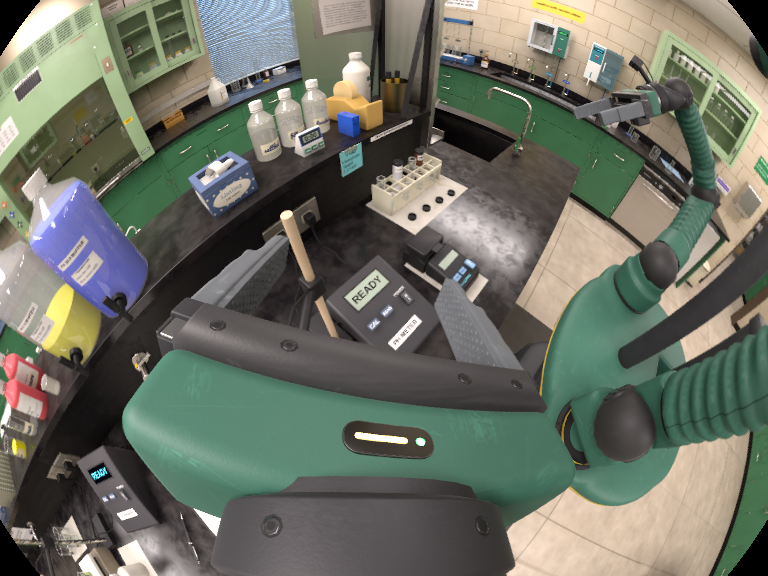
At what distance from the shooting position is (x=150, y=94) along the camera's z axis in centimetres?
136.5

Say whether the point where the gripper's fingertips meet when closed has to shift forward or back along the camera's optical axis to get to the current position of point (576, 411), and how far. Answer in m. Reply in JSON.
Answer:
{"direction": "forward", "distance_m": 0.140}

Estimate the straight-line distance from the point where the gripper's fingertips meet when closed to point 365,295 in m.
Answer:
0.406

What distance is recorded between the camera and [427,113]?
76.8 cm

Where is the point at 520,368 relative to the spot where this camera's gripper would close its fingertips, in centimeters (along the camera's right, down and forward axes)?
(7.4, 4.6, -7.8)

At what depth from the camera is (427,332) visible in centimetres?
59.0

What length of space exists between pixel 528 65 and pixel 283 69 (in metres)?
2.787

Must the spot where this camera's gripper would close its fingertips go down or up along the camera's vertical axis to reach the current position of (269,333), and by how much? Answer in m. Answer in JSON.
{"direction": "down", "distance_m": 0.022}

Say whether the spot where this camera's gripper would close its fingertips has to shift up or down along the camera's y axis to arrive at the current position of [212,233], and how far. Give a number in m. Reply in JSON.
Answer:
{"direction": "up", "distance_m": 0.101}

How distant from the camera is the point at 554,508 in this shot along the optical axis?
97.3 cm

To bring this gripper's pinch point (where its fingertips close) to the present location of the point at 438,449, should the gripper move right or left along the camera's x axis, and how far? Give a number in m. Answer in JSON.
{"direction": "right", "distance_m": 0.024}

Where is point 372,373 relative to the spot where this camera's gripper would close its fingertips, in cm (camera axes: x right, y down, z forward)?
(1.0, 3.2, -11.9)

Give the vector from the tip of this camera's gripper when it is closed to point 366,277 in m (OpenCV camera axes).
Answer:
(-0.027, -0.013, 0.421)

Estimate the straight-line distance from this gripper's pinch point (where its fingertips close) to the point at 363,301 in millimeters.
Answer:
401

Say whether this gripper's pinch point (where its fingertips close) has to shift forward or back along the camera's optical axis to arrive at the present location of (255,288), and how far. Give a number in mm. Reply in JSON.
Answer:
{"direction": "back", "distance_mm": 66}

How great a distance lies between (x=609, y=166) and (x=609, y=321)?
2.493 m

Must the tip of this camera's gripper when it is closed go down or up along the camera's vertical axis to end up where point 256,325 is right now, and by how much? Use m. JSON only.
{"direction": "down", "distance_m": 0.020}

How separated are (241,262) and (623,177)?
3.053 metres

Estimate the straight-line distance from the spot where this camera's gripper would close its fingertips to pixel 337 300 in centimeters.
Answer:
39.9

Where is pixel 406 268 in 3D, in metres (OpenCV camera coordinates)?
(0.059, -0.051, 0.706)
